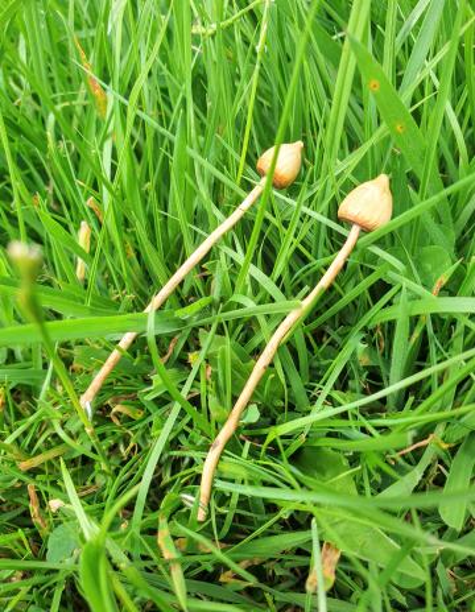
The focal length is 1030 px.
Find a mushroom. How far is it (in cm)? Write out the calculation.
Pixel: (351, 211)
Opposite edges: (198, 520), (385, 174)
Apparent size = sqrt((385 - 198)^2 + (520 - 174)^2) = 393 px
Real size: about 8.0 cm
Depth = focal length * real size / apparent size = 1030 * 8.0 / 393 = 21.0 cm
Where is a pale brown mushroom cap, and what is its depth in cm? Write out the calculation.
Pixel: (368, 205)
Opposite edges: (350, 222), (388, 185)
Apparent size = sqrt((388 - 350)^2 + (222 - 185)^2) = 53 px
Real size: about 1.1 cm
Depth = focal length * real size / apparent size = 1030 * 1.1 / 53 = 21.4 cm
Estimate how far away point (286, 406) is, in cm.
21.9
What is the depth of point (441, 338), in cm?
22.0
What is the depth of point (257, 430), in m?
0.216
